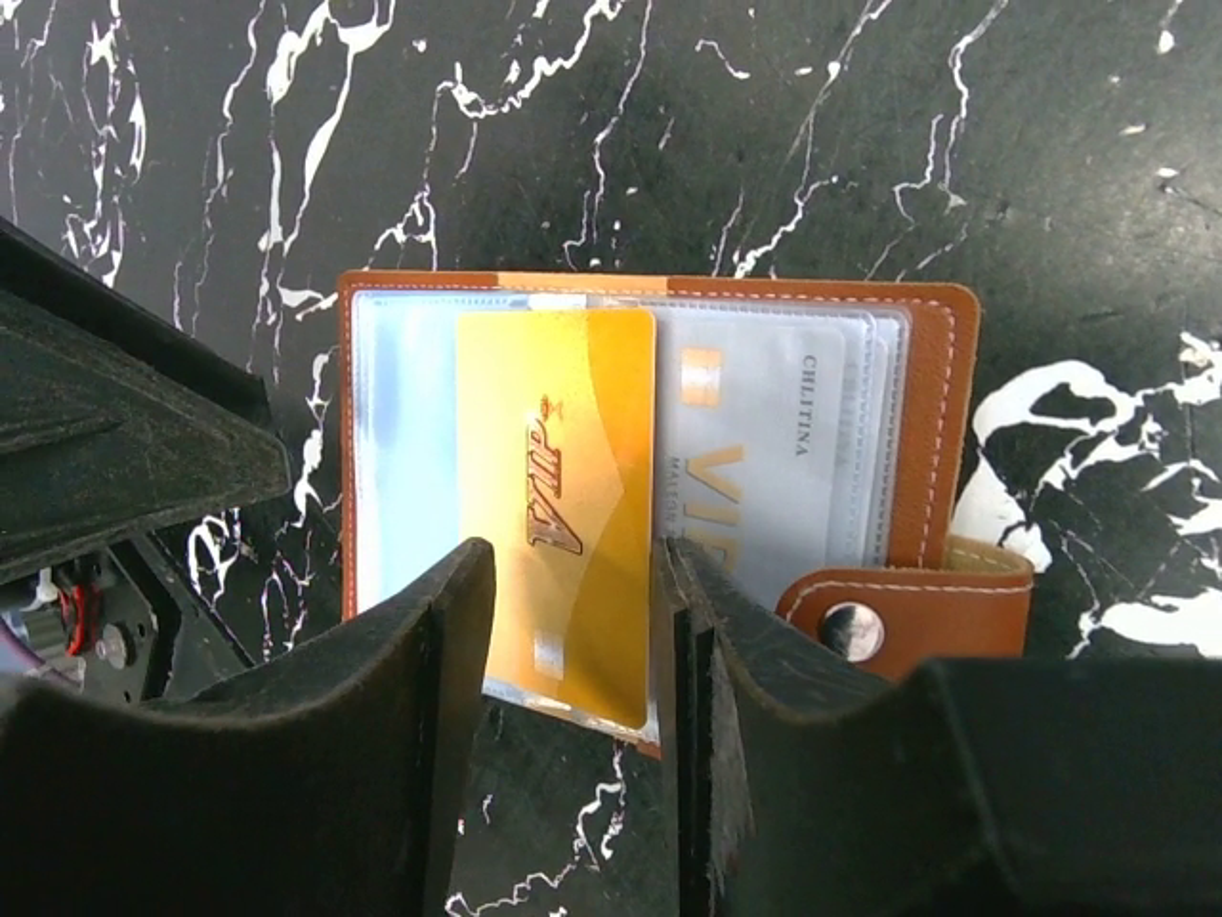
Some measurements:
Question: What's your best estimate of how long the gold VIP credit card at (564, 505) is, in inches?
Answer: 3.5 in or so.

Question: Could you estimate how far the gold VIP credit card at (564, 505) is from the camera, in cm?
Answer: About 15.8 cm from the camera.

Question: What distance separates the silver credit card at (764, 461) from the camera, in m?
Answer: It's about 0.134 m away.

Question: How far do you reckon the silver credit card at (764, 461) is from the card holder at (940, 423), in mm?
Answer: Close to 30 mm.

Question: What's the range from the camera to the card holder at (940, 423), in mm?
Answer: The depth is 118 mm.

